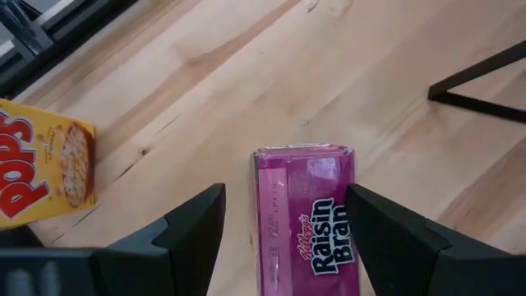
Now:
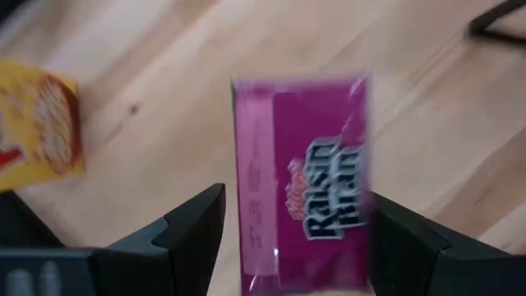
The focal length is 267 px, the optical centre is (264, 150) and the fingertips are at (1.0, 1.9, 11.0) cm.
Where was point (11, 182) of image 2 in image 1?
[34, 216]
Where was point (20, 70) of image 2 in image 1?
[53, 118]
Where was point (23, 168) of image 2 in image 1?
[46, 203]
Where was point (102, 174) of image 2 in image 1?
[109, 209]
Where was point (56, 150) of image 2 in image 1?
[74, 187]
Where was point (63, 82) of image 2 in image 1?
[85, 128]
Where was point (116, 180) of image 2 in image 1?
[122, 215]
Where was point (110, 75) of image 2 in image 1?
[124, 122]
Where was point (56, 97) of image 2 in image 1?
[78, 140]
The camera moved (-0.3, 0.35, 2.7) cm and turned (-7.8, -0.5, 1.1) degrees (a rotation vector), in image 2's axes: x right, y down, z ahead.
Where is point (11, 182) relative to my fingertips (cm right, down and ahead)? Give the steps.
Same point in image 1: (34, 216)
Lens distortion: small
Without the rotation = (34, 216) rotated by (7.8, 0.5, -1.1) degrees = (45, 182)
Disparity in x = 45 − 11 = 34 px
Pixels from centre = 45 − 264 = -219 px
Depth = (focal length × move right − pixels from centre × move ahead) ÷ disparity = (267 × (-0.3) − (-219) × 2.7) ÷ 34 = (-80.1 − (-591.3)) ÷ 34 = 511.2 ÷ 34 = 15.0 cm
Right of the camera ≈ -14.4 cm
Down from the camera ≈ 1.9 cm
Offset = (right, down, depth) − fingertips = (-14.4, 1.9, 15.0) − (1.0, 1.9, 11.0) = (-15.4, 0.0, 4.0) cm
Between the fingers? no
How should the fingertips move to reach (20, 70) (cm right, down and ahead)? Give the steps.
Same point in image 1: (53, 118)
Lens distortion: small
Without the rotation = (53, 118) rotated by (7.8, 0.5, -1.1) degrees = (51, 85)
Disparity in x = 51 − 20 = 31 px
Pixels from centre = 51 − 264 = -213 px
Depth = (focal length × move right − pixels from centre × move ahead) ÷ disparity = (267 × (-0.3) − (-213) × 2.7) ÷ 31 = (-80.1 − (-575.1)) ÷ 31 = 495 ÷ 31 = 16.0 cm
Right of the camera ≈ -14.8 cm
Down from the camera ≈ -4.8 cm
Offset = (right, down, depth) − fingertips = (-14.8, -4.8, 16.0) − (1.0, 1.9, 11.0) = (-15.8, -6.7, 5.0) cm
Between the fingers? no
